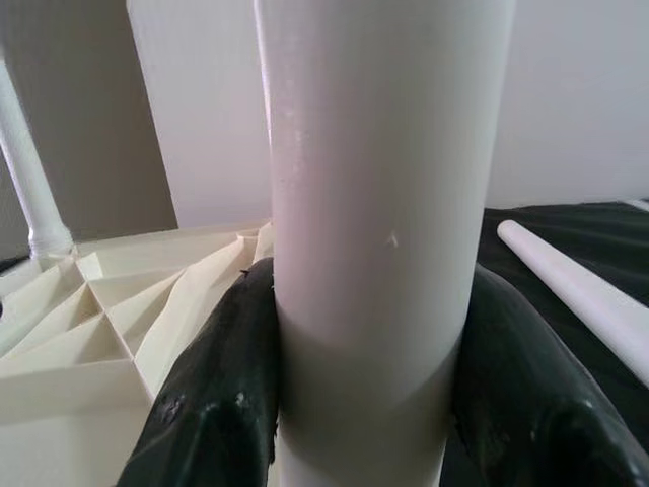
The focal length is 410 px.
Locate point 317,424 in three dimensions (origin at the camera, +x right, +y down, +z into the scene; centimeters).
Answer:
(-0.1, 3.3, 7.1)

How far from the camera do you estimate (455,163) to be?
58 millimetres

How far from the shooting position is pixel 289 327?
0.221 ft

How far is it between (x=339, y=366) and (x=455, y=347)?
2.0 centimetres

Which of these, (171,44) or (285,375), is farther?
(171,44)

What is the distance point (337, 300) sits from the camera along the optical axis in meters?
0.06

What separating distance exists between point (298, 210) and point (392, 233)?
0.01 metres

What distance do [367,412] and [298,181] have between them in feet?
0.13

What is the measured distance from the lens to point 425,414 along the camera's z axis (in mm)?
69

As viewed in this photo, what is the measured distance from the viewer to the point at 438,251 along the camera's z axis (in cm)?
6.0

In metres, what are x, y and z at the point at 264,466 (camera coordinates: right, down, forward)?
(-0.009, 0.034, 0.060)

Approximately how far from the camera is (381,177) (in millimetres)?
56

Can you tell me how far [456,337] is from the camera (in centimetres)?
6.7

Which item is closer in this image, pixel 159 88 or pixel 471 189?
pixel 471 189

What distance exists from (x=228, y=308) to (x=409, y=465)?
4.3cm

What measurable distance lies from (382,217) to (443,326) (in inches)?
0.82

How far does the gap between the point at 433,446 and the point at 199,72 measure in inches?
24.76

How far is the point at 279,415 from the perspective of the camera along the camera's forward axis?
77 mm

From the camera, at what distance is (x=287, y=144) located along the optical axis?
0.197ft

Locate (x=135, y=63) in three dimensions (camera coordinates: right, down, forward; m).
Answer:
(-0.283, -0.265, 0.615)

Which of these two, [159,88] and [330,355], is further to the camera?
[159,88]
